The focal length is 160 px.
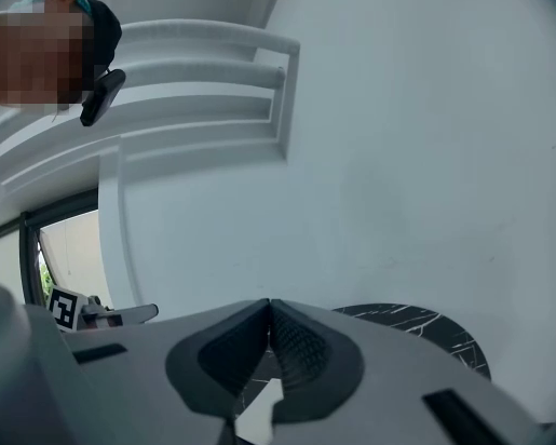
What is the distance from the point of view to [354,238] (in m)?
0.69

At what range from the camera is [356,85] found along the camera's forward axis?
0.46 metres

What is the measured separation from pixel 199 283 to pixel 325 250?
0.66 meters

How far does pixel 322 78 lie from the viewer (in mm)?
569

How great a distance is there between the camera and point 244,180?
85.4cm

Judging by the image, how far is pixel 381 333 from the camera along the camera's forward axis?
64mm

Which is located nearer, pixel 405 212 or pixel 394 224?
pixel 405 212

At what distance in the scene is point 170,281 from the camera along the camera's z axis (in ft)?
1.95

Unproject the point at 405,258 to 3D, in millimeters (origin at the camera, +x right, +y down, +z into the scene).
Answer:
(454, 132, 494)

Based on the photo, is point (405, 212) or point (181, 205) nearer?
point (405, 212)

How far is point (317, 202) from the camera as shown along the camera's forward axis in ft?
2.78

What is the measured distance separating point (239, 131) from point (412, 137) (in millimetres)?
913

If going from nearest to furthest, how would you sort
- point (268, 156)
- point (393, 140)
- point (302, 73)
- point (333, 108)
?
point (393, 140), point (333, 108), point (302, 73), point (268, 156)

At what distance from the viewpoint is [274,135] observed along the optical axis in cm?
102.6

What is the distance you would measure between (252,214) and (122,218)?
24.25 inches

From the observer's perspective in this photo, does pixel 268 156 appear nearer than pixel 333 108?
No

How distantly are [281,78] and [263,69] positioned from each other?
0.12 meters

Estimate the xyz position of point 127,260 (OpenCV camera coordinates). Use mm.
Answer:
(-620, 166, 519)

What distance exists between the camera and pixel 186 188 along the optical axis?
71.8cm

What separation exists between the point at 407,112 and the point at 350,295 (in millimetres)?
815

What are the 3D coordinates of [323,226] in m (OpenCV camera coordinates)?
(0.242, 0.021, 0.852)

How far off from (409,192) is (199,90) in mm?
1125

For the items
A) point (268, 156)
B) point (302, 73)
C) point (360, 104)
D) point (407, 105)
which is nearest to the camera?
point (407, 105)
